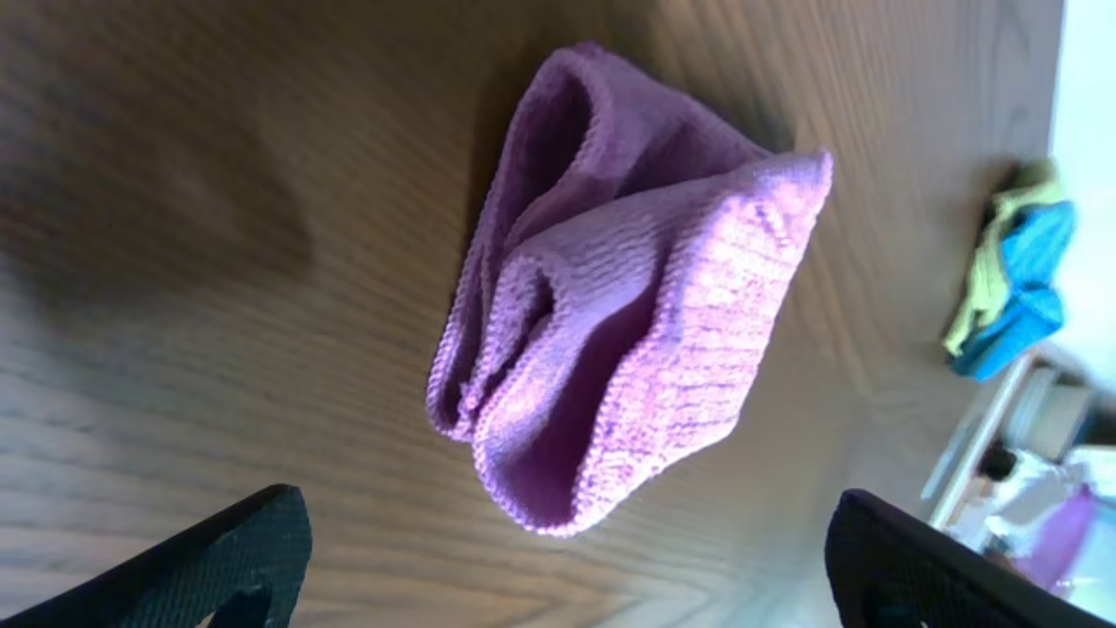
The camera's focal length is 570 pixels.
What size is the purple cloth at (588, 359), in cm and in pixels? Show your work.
Real size ≈ 12.7 cm
Edges: (523, 526), (692, 99)
Size in the image = √((692 - 523)² + (526 - 99)²) = 459 px
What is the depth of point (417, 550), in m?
0.189
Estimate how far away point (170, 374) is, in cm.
12.0
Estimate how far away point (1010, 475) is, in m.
1.139
